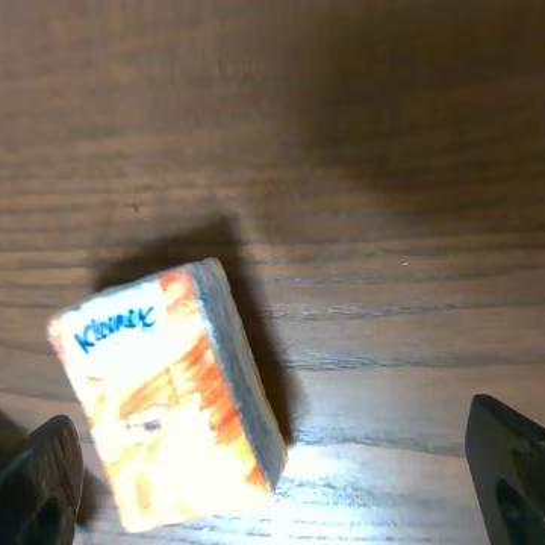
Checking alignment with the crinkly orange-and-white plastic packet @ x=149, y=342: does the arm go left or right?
left
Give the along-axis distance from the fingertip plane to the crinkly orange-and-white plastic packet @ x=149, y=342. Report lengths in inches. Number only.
1.9
